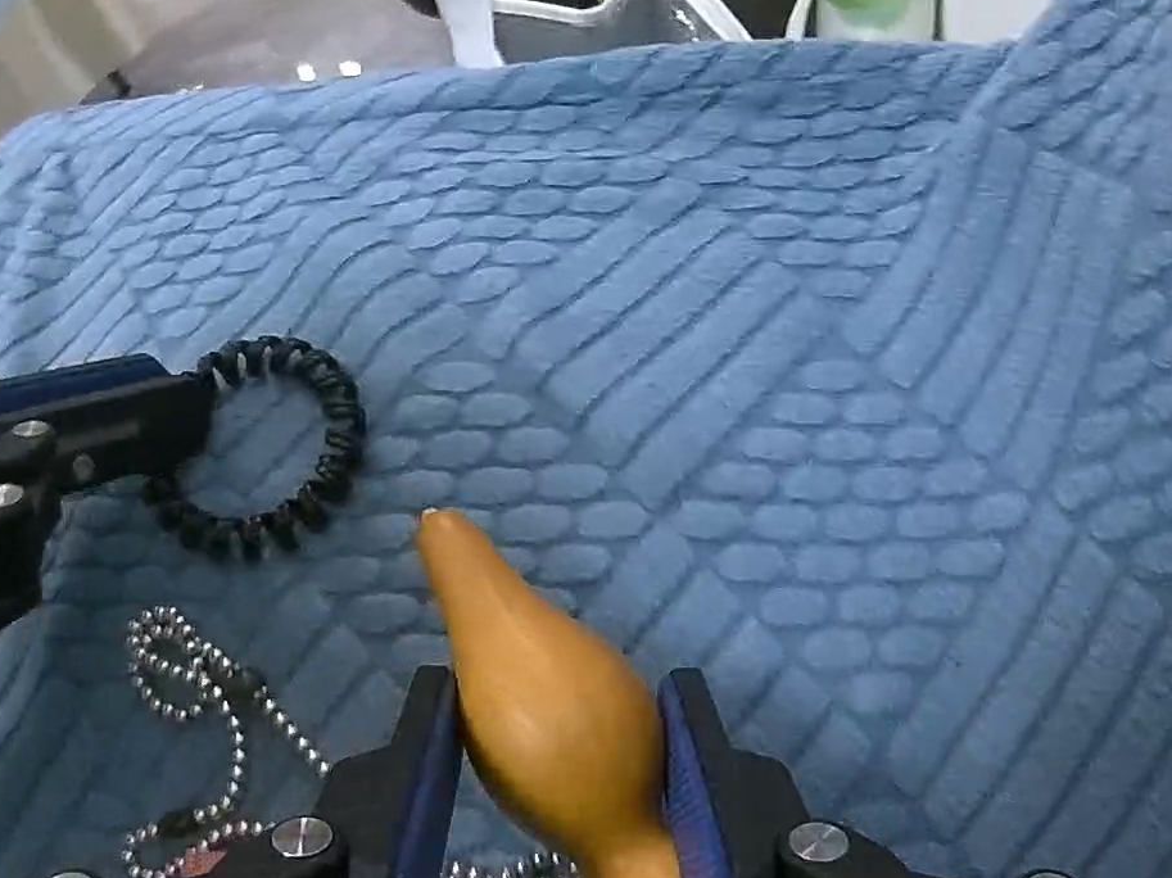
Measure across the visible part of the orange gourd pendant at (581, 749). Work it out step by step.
Real span: about 2.7 cm
Opposite edges: (477, 778), (662, 728)
Span in pixels = sqrt((662 - 477)^2 + (778 - 728)^2) = 192 px
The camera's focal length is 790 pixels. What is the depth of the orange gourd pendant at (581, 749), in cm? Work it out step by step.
Depth = focal length * real span / span in pixels = 790 * 2.7 / 192 = 11.1 cm
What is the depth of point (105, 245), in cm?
19.5
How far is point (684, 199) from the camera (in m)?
0.176
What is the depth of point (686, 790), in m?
0.098
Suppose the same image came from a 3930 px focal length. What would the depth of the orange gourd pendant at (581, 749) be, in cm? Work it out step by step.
Depth = focal length * real span / span in pixels = 3930 * 2.7 / 192 = 55.3 cm
